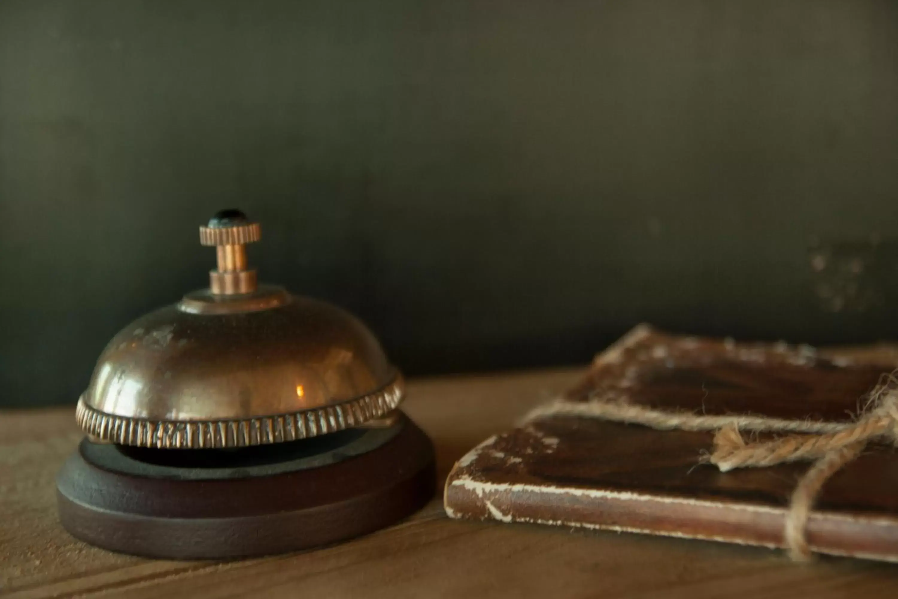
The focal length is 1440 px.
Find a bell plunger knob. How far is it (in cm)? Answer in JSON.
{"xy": [231, 252], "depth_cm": 34.5}
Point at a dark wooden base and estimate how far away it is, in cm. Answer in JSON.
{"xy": [248, 503], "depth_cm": 31.7}
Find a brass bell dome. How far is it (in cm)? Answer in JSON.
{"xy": [236, 364], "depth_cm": 32.2}
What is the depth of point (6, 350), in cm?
44.4
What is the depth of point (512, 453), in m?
0.343
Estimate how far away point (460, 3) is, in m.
0.453
